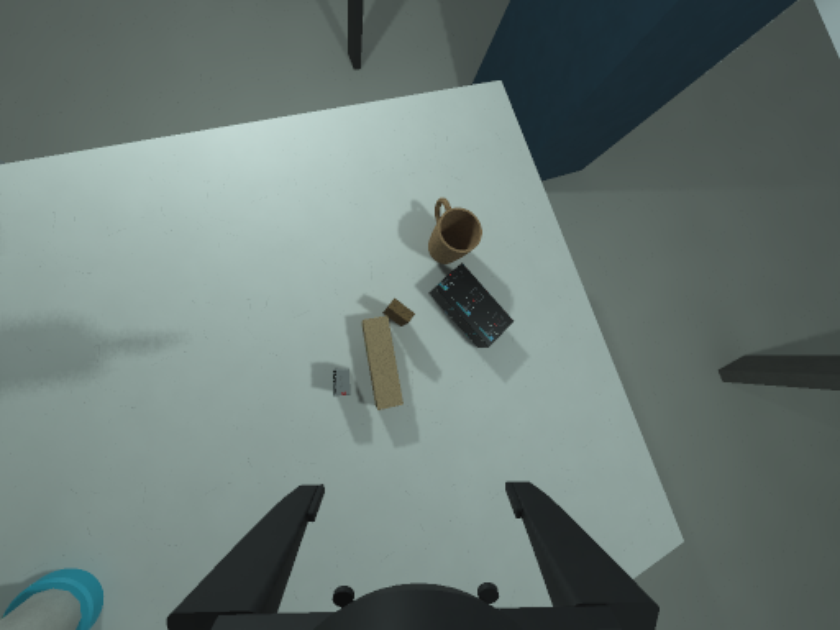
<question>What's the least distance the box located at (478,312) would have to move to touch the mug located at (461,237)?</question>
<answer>0.8 centimeters</answer>
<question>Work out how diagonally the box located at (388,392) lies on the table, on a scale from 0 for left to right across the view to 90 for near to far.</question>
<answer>79°</answer>
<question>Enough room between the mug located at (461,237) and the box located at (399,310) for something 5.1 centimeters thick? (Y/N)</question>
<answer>Y</answer>
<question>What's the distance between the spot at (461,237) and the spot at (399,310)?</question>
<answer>19.0 centimeters</answer>
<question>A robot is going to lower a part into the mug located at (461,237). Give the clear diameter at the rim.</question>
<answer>6.5 centimeters</answer>
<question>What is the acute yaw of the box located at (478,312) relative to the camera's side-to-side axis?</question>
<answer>46°</answer>
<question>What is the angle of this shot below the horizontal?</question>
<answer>75°</answer>
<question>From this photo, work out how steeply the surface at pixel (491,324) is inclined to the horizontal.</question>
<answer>0°</answer>
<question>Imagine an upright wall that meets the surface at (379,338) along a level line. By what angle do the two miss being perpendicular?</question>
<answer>0°</answer>
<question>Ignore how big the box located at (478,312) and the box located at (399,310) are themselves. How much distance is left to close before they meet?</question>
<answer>5.9 centimeters</answer>
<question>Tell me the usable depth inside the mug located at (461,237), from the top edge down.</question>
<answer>7.7 centimeters</answer>
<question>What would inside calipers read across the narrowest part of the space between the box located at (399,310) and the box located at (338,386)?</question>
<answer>10.4 centimeters</answer>
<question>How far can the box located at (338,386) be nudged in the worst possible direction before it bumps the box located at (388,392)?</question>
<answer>3.1 centimeters</answer>
